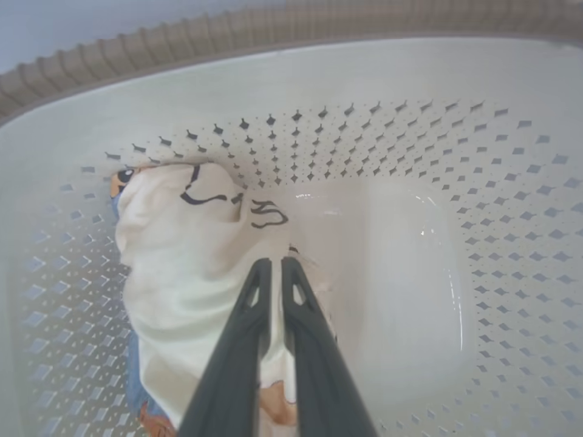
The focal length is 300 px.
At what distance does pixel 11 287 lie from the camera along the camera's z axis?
0.442 feet

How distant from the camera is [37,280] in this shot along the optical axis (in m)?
0.149

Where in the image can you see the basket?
[383, 122]

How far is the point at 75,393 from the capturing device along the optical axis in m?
0.150

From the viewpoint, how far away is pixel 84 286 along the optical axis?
172 mm

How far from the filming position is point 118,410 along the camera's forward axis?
167 mm

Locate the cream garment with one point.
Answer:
[170,267]

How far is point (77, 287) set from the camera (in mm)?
169

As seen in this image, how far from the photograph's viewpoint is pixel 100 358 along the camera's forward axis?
0.559 feet
